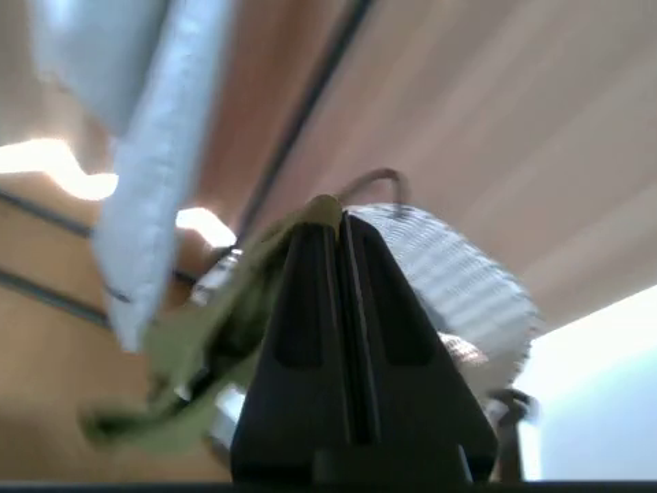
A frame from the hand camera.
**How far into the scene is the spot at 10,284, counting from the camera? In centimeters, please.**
77.9

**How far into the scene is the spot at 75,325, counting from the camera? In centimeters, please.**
78.9

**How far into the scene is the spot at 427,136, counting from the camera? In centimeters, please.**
73.4

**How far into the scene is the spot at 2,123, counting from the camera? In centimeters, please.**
85.5

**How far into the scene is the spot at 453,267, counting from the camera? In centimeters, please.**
76.8

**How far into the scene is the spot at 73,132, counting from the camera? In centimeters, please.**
86.6

